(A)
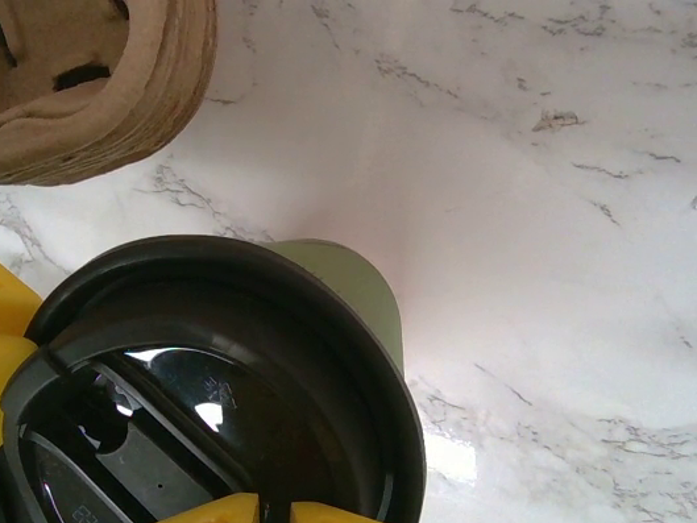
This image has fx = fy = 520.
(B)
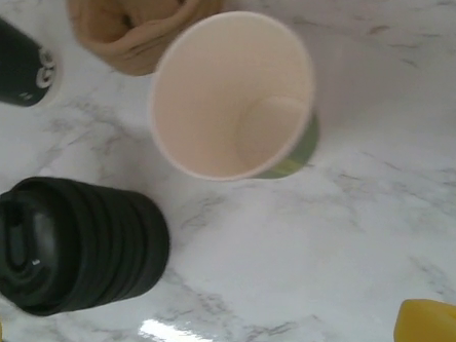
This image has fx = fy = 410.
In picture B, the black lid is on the left.
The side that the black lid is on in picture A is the left.
